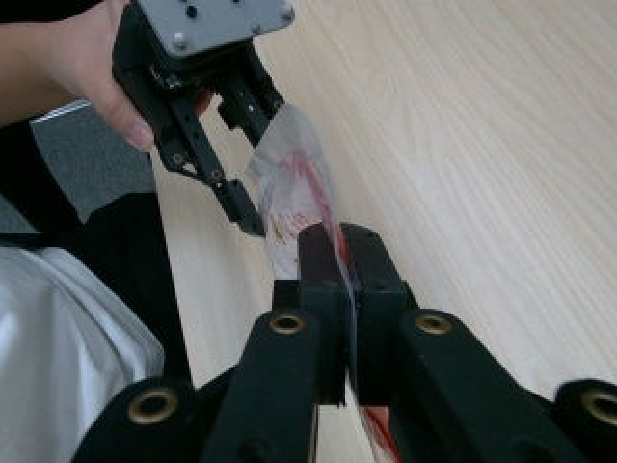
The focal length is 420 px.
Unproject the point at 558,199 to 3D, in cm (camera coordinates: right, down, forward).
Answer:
(20.9, -2.7, 35.4)

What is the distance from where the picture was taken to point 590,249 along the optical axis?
1.096 feet

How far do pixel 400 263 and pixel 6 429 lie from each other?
300 mm

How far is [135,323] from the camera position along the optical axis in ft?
1.31

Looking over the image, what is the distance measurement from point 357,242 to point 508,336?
0.875 ft

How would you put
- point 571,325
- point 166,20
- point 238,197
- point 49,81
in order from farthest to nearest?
point 571,325 > point 49,81 > point 238,197 > point 166,20

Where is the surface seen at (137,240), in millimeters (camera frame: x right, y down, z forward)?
(-187, 10, 454)

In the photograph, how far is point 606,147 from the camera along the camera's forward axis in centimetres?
36.9

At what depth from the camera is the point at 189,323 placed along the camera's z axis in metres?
0.34

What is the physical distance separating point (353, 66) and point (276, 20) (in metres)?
0.26

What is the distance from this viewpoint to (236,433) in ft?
0.16

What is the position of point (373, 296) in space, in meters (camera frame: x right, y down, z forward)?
(0.012, 0.012, 0.077)

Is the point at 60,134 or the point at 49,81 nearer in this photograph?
the point at 49,81

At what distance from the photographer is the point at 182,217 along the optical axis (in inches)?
15.22

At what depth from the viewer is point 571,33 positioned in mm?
425

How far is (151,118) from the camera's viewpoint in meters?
0.22

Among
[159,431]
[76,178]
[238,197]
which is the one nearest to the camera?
[159,431]

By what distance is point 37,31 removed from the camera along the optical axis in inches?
10.06

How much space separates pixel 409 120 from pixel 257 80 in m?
0.20

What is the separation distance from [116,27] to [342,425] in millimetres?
289

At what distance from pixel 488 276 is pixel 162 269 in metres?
0.31

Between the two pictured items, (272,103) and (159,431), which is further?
(272,103)

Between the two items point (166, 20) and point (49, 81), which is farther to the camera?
point (49, 81)
